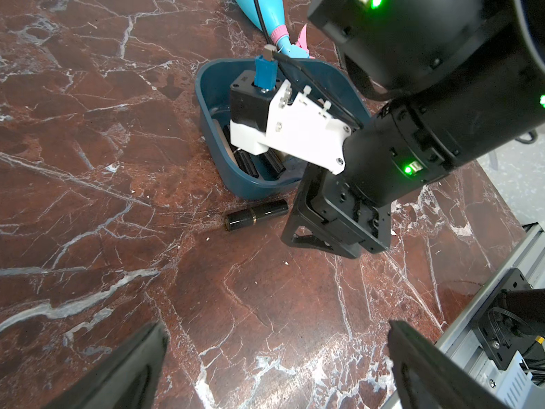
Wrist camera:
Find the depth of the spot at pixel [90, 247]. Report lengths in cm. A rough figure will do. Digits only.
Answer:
22
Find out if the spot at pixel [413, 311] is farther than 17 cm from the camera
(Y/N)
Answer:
Y
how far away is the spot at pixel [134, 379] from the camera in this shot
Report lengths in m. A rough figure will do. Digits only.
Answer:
0.08
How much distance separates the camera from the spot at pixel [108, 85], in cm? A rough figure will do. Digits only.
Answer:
28
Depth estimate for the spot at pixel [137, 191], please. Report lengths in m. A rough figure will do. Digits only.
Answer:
0.25
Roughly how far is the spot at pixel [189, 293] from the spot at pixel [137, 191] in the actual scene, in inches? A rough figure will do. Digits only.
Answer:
5
